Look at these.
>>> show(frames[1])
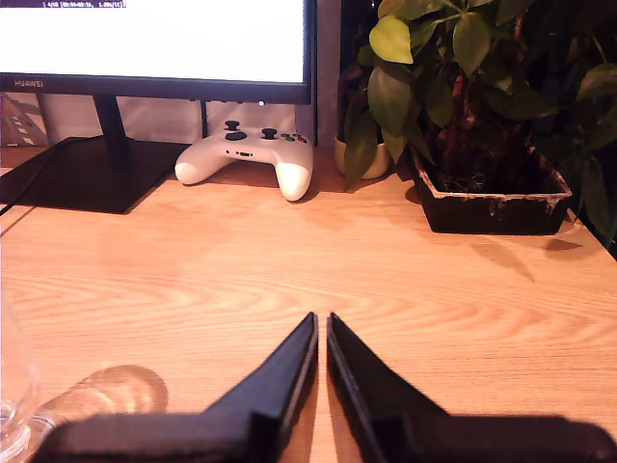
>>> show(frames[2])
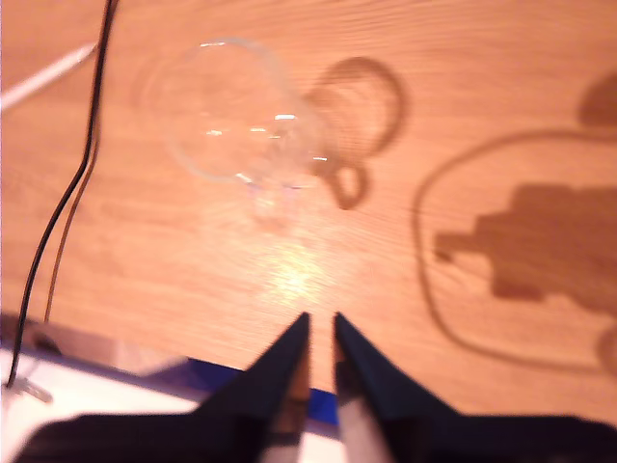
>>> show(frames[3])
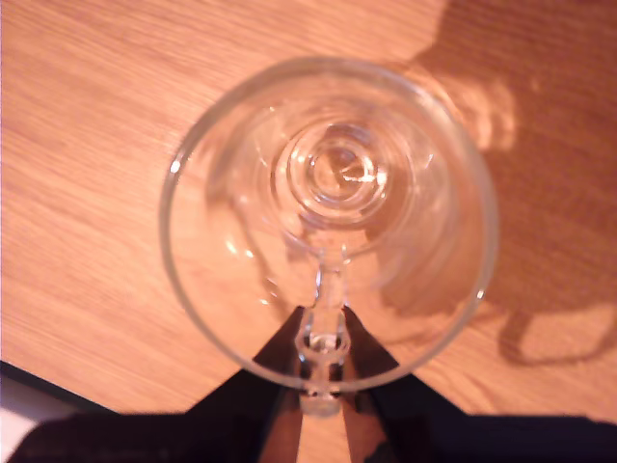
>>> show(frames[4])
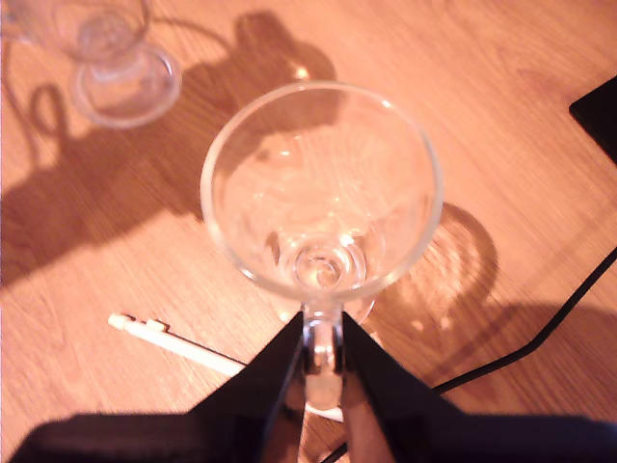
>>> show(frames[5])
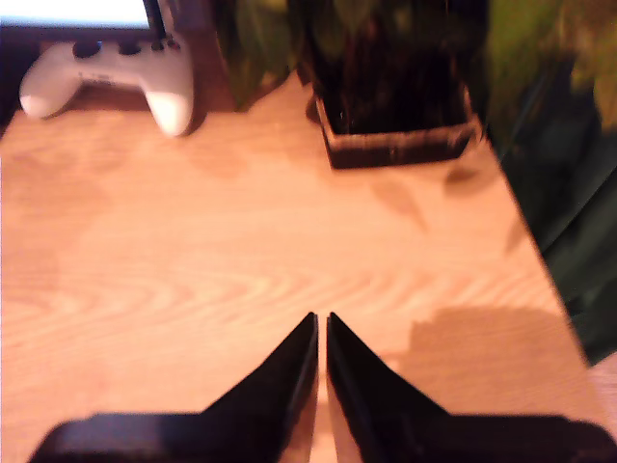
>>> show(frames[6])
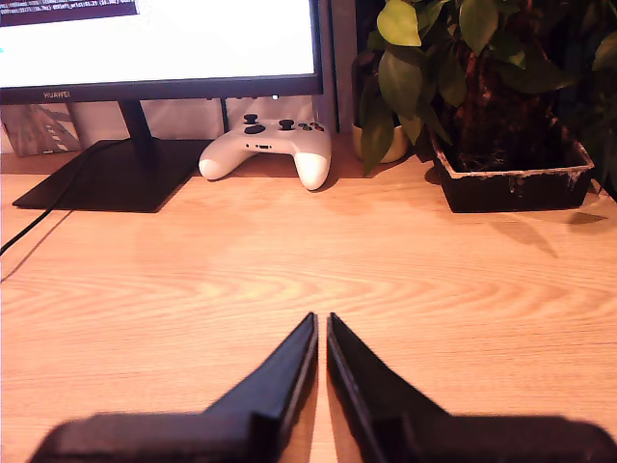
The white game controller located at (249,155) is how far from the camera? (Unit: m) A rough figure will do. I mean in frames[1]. 0.49 metres
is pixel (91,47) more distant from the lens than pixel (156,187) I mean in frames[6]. No
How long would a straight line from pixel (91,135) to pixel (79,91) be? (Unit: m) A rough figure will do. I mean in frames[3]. 0.02 metres
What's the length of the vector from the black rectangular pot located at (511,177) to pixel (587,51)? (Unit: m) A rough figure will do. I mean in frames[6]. 0.19 metres
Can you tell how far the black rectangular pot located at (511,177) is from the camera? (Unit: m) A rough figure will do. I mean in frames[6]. 0.38 metres
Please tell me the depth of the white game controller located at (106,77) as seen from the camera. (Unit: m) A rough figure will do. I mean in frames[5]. 0.39 metres
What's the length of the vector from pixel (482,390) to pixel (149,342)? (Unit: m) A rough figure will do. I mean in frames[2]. 0.24 metres
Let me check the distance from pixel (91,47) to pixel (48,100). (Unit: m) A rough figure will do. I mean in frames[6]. 0.08 metres
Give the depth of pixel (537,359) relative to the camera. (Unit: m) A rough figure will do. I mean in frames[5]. 0.30 metres
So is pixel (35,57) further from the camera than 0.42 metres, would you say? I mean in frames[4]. No
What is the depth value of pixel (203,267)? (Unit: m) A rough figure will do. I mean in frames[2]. 0.32 metres
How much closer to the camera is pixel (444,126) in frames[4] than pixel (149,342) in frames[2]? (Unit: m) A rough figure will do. 0.06 metres
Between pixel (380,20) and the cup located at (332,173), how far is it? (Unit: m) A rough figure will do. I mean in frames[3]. 0.06 metres
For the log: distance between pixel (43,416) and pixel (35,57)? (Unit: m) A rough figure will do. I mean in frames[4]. 0.24 metres
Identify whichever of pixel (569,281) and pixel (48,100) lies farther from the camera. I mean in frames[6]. Pixel (48,100)
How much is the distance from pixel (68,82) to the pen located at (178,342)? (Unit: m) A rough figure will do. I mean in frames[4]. 0.20 metres
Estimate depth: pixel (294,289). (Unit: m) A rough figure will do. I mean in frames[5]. 0.32 metres
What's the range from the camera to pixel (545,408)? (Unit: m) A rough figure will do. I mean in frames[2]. 0.27 metres
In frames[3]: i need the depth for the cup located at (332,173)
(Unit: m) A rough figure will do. 0.18 metres
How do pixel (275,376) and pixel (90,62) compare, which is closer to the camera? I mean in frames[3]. Pixel (275,376)
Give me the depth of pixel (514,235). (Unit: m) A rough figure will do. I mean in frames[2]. 0.27 metres
